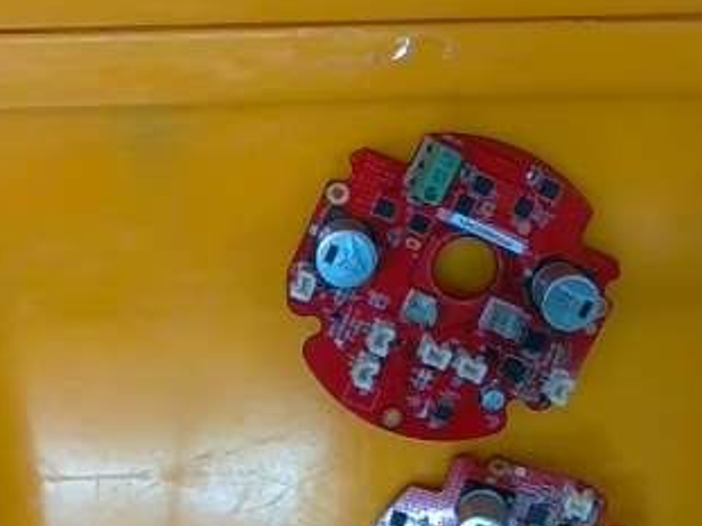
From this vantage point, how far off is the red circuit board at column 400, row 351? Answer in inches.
About 10.2 in.

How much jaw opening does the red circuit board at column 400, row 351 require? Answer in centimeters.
About 9.0 cm.

